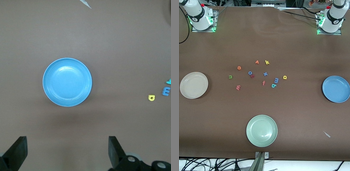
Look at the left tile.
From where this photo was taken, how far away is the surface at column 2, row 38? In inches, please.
Somewhere near 20.9 in.
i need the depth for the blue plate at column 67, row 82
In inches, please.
Somewhere near 22.4 in.
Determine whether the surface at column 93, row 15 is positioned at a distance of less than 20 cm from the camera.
No
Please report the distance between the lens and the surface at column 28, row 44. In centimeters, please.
It's roughly 54.1 cm from the lens.
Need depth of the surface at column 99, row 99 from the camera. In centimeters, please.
The camera is 59.3 cm from the surface at column 99, row 99.
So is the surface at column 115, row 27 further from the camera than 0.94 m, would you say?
No
